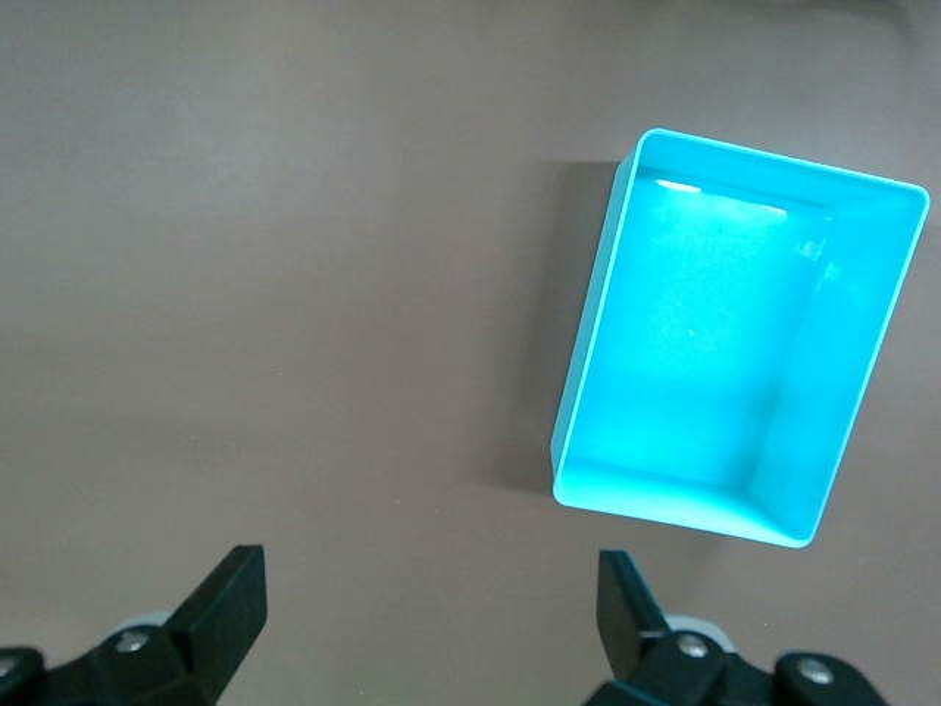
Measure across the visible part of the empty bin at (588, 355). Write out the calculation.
True size ≈ 32.3 cm
Edges: (692, 527), (780, 156)
Size in pixels = √((780 − 692)² + (527 − 156)²) = 381 px
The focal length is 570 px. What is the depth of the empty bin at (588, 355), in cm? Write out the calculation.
Distance from the camera = focal length × true size ÷ size in pixels = 570 × 32.3 ÷ 381 = 48.3 cm
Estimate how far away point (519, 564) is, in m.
0.618
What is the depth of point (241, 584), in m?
0.135
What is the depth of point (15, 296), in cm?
55.9
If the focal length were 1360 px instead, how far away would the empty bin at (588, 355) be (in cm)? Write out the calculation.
Distance from the camera = focal length × true size ÷ size in pixels = 1360 × 32.3 ÷ 381 = 115.3 cm
